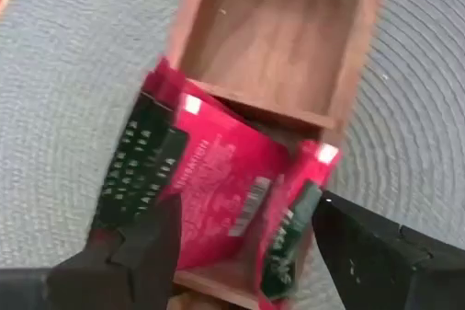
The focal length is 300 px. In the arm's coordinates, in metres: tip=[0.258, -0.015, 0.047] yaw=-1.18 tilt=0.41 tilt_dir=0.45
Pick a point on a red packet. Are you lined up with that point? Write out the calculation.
Red packet: at (233, 162)
Where the gripper would land: (242, 196)
Offset right in the picture ≈ -0.003 m
Offset up in the picture ≈ 0.013 m
Picture right, in the arm's axes = (cos(yaw), sin(yaw)) = (cos(-1.18), sin(-1.18)) = (0.381, -0.925)
Picture up, in the arm's axes = (-sin(yaw), cos(yaw)) = (0.925, 0.381)
Move = offset right × picture right + offset up × picture up = -0.003 × (0.381, -0.925) + 0.013 × (0.925, 0.381) = (0.011, 0.008) m
New position = tip + move = (0.258, -0.015) + (0.011, 0.008) = (0.269, -0.007) m
Length of the move = √(0.011² + 0.008²) = 0.014 m
Lined up (within 0.02 m)? 0.014 < 0.02, so yes
